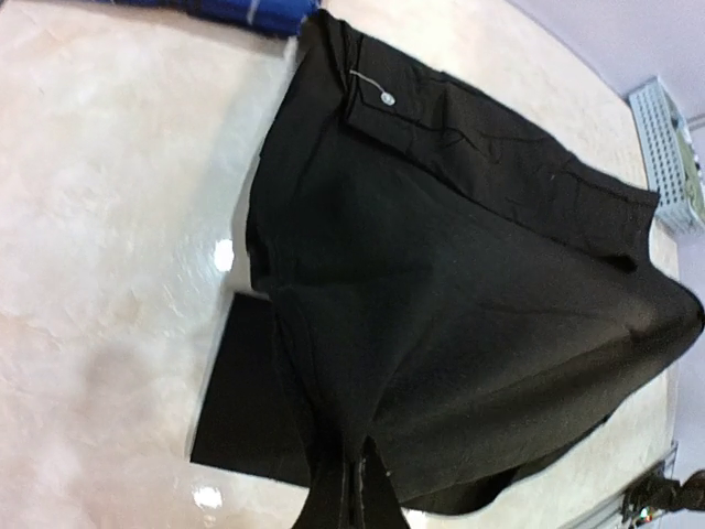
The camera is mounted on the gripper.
How should I move, left or right, to get my gripper in line with the black cloth at (474, 303)? Answer: Relative to my fingers, the black cloth at (474, 303) is on my right.
The black cloth at (474, 303): how far in front of the fingers, along the direction the hand points? Answer: The approach-axis offset between the TCP and the black cloth at (474, 303) is 165 millimetres.
